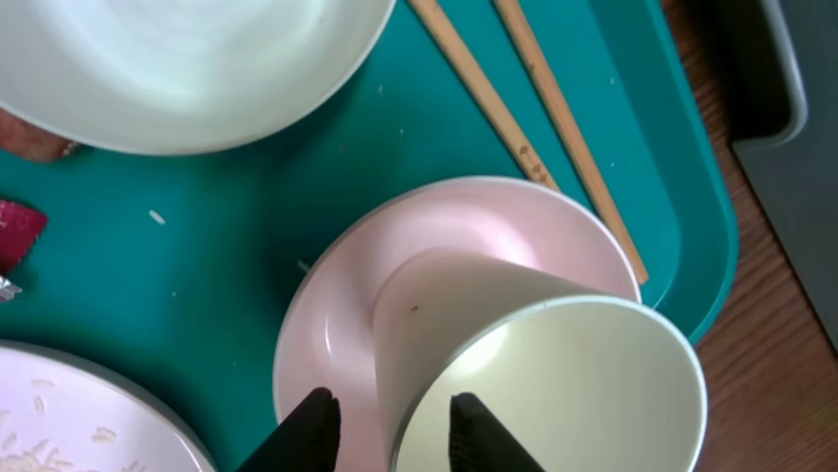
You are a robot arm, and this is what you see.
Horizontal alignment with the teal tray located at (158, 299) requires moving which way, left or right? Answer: left
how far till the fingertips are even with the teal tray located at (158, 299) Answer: about 6.6 cm
